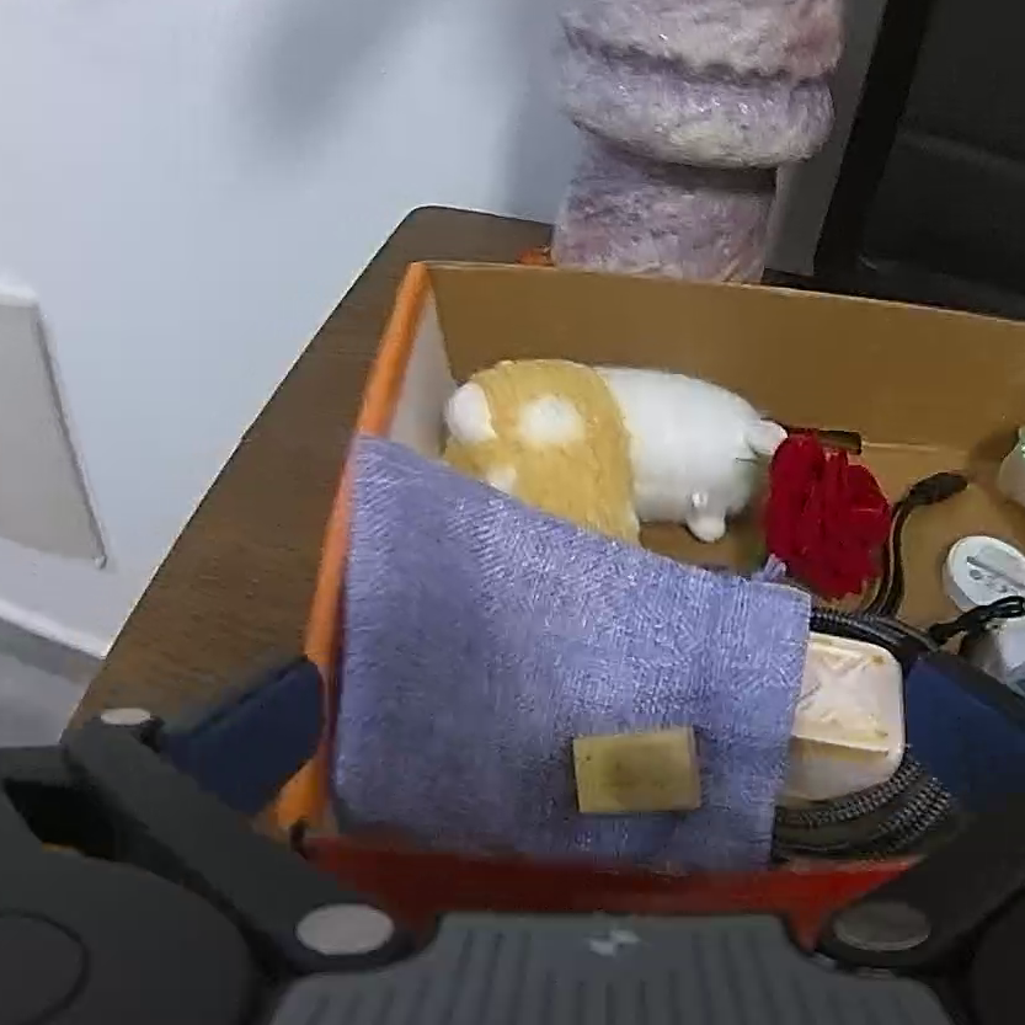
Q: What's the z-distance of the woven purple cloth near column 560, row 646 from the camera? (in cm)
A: 23.9 centimetres
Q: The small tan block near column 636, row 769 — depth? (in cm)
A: 21.3 centimetres
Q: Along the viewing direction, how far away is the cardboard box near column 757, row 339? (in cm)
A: 35.3 centimetres
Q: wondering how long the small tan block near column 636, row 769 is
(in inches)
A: 1.2 inches
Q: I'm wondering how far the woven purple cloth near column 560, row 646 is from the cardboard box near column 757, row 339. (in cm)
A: 16.3 centimetres
